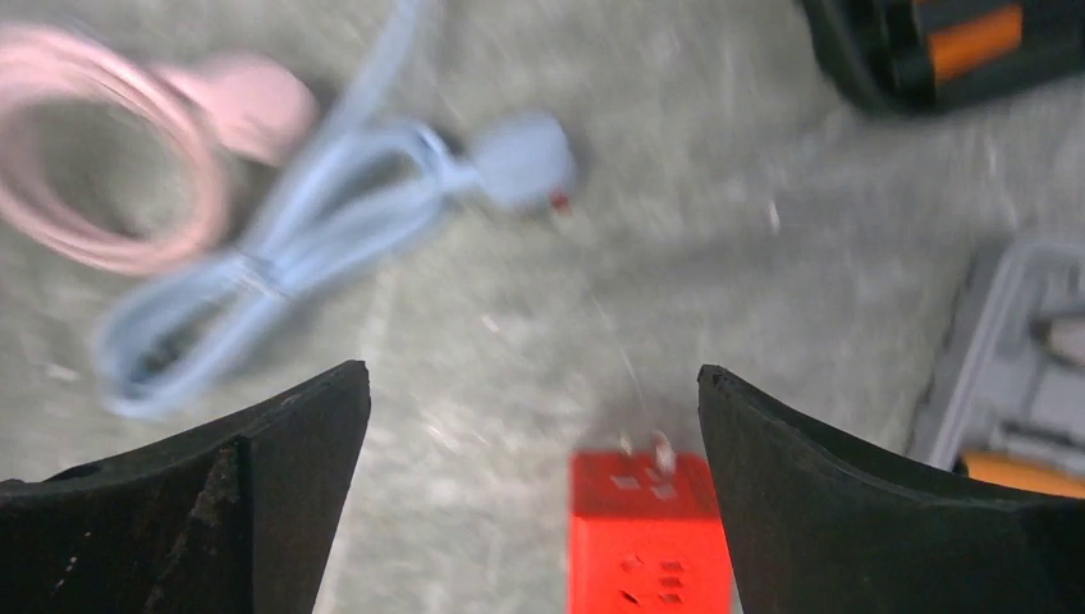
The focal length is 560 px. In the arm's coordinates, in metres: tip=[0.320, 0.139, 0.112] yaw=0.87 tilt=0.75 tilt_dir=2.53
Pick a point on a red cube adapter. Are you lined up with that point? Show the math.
Red cube adapter: pixel (650, 539)
Where the gripper would land if lowered straight down: (559, 320)
Error right in the image ≈ 0.036 m
Error up in the image ≈ -0.069 m
Image right, in the arm's axes = (cos(yaw), sin(yaw)) = (cos(0.87), sin(0.87)) = (0.645, 0.764)
Image up, in the arm's axes = (-sin(yaw), cos(yaw)) = (-0.764, 0.645)
Move = error right * image right + error up * image up = 0.036 * (0.645, 0.764) + (-0.069) * (-0.764, 0.645) = (0.076, -0.017) m
Goal = tip + move = (0.320, 0.139) + (0.076, -0.017) = (0.396, 0.122) m
Distance to move = sqrt(0.076^2 + (-0.017)^2) = 0.078 m
Lined up (within 0.02 m)? 0.078 >= 0.02, so no
